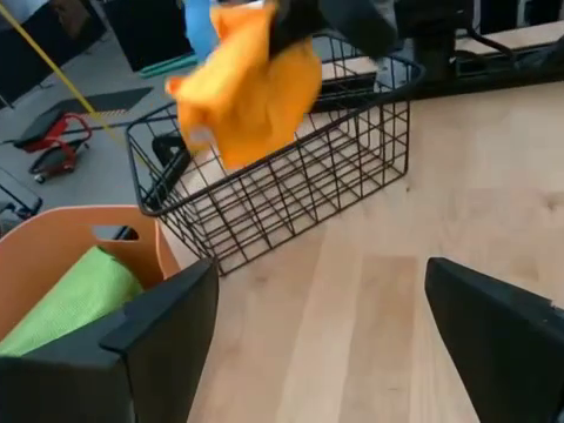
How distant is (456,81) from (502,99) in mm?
63

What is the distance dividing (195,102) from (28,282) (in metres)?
0.25

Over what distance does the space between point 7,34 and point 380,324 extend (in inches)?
219.90

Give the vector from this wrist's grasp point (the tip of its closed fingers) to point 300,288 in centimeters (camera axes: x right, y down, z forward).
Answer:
(0.6, 5.4, 25.9)

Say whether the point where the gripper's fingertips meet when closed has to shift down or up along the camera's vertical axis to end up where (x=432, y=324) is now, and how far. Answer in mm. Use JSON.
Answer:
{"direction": "down", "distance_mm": 70}

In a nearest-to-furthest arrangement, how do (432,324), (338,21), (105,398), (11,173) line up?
(105,398)
(338,21)
(432,324)
(11,173)

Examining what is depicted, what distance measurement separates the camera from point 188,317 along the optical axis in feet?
0.27

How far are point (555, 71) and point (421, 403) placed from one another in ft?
1.47

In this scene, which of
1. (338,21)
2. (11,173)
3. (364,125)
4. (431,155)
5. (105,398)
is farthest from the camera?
(11,173)

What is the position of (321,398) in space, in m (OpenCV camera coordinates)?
(0.030, 0.142, 0.286)

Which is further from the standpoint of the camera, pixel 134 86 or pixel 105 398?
pixel 134 86

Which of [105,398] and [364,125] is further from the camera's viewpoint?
[364,125]

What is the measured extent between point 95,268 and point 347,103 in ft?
1.36

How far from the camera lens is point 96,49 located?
17.797 ft

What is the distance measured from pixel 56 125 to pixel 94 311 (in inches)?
131.32

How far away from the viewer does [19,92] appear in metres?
4.46

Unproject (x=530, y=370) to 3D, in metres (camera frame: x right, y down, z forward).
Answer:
(0.044, 0.028, 0.066)

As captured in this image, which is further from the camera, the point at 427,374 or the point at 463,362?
the point at 427,374

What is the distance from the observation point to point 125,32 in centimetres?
407.4

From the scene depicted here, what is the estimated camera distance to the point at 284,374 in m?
0.31

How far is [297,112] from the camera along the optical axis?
375 mm

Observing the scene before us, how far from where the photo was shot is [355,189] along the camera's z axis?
0.45 m

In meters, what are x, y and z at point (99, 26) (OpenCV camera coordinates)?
(-2.580, -2.618, 5.398)

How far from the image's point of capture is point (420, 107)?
0.53 m

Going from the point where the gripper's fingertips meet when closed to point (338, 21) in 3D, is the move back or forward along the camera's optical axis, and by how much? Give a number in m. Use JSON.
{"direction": "forward", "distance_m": 0.151}

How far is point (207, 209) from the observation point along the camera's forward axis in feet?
1.68

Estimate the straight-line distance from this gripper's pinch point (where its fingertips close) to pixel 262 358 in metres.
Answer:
0.24
